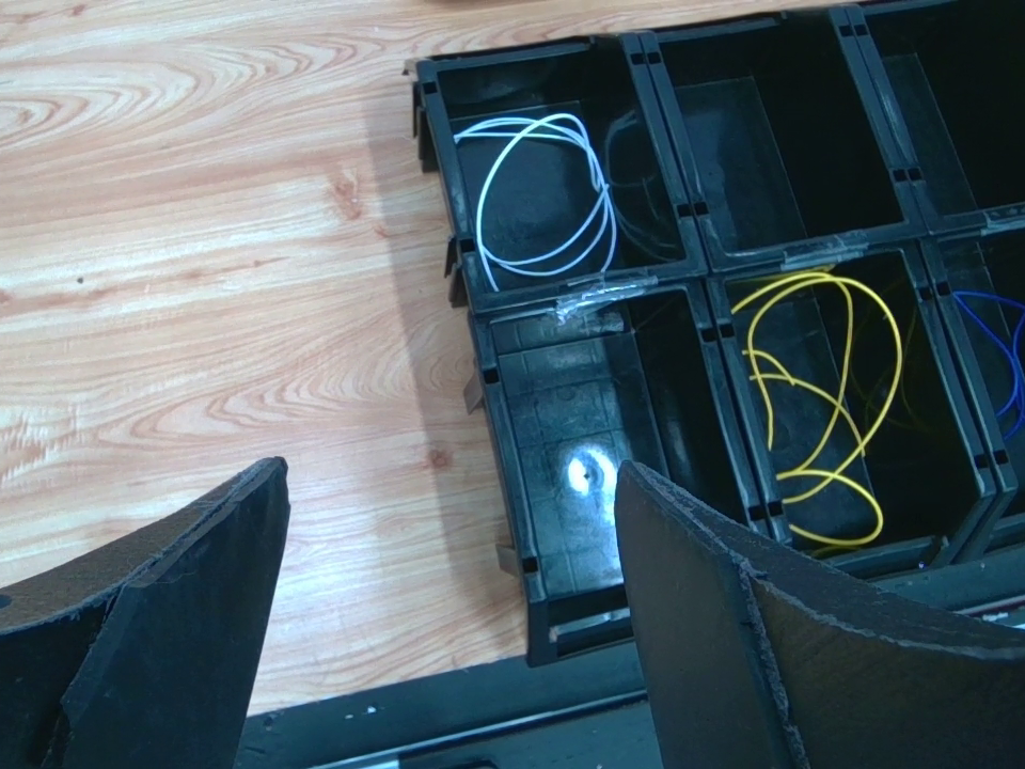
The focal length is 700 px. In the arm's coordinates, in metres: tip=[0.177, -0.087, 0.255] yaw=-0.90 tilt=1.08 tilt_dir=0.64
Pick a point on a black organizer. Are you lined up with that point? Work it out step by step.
Black organizer: at (860, 142)
Spot straight below the gripper: (425, 511)
Offset right in the image ≈ 0.232 m
Offset up in the image ≈ 0.199 m
Image right, in the arm's axes = (cos(yaw), sin(yaw)) = (cos(-0.90), sin(-0.90)) = (0.622, -0.783)
Image up, in the arm's axes = (-sin(yaw), cos(yaw)) = (0.783, 0.622)
Move = offset right * image right + offset up * image up = 0.232 * (0.622, -0.783) + 0.199 * (0.783, 0.622) = (0.300, -0.058) m
Target = tip + move = (0.177, -0.087) + (0.300, -0.058) = (0.477, -0.145) m
Distance to move = sqrt(0.300^2 + (-0.058)^2) = 0.306 m
Lined up (within 0.02 m)? 0.306 >= 0.02, so no
